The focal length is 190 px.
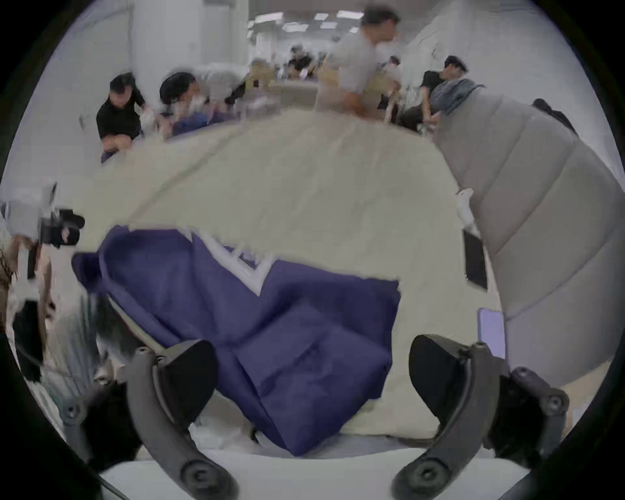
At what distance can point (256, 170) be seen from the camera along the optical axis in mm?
443

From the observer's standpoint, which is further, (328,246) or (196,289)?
(328,246)

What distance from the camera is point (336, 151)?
53.1 cm

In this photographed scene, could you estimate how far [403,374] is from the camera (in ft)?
0.644

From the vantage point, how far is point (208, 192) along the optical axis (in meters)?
0.388

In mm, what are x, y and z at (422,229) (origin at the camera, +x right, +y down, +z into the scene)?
(239, -46, 356)

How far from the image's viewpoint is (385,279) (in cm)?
26.8

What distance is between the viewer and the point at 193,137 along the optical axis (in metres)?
0.632

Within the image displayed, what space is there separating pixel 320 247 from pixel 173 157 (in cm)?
67.4

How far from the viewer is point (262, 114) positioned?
747 mm

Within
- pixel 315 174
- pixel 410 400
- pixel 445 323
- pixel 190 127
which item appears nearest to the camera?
pixel 410 400

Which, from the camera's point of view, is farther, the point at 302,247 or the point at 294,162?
the point at 294,162

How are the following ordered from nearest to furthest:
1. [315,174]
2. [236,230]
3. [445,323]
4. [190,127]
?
[445,323] < [236,230] < [315,174] < [190,127]

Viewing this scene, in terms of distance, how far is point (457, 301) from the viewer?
0.260 metres

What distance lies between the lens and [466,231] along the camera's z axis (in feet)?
1.204

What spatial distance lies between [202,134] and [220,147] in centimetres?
26.9

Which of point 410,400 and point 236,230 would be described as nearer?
point 410,400

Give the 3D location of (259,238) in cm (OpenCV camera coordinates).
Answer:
(-9.4, -2.1, 31.8)

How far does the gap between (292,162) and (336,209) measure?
21.7 cm

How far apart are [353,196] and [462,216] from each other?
31.1 cm

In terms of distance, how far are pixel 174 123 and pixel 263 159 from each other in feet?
2.309

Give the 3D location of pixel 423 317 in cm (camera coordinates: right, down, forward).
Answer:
(17.3, 10.5, 24.6)

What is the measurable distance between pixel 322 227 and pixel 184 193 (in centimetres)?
36.5
